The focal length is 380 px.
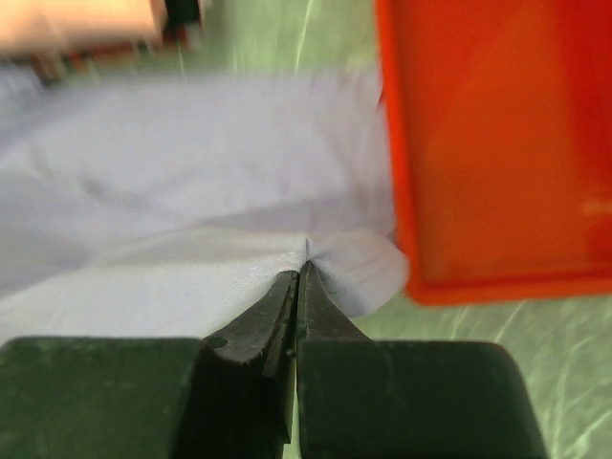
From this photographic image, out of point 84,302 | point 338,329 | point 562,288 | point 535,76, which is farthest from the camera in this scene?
point 535,76

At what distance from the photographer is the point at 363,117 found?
1.420 ft

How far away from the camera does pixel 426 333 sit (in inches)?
15.84

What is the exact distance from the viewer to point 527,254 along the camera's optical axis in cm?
41.0

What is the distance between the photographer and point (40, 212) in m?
0.428

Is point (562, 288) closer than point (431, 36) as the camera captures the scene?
Yes

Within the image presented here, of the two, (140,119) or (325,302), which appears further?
(140,119)

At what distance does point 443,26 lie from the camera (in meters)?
0.447

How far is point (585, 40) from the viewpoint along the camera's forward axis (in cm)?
44.0

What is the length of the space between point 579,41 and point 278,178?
1.286 feet

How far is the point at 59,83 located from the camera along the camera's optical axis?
44.6cm

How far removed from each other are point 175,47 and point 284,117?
0.160 m

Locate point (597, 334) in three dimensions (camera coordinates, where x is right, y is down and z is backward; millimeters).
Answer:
(304, 114, -399)

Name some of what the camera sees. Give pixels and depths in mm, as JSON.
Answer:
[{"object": "cloth", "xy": [192, 191], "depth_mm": 426}]

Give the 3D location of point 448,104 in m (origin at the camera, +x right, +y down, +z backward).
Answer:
(0.156, -0.143, -0.434)

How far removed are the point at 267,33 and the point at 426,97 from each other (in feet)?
0.668

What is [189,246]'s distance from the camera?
410 mm

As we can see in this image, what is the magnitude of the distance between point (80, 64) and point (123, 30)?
13.8 cm
